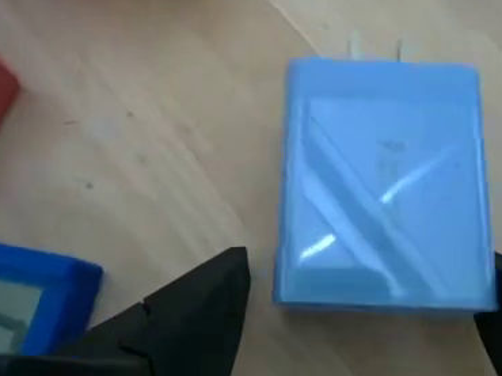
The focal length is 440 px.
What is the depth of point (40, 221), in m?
0.117
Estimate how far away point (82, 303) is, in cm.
10.4
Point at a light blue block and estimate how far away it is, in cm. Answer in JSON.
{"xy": [385, 188], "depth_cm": 8.6}
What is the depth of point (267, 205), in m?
0.119
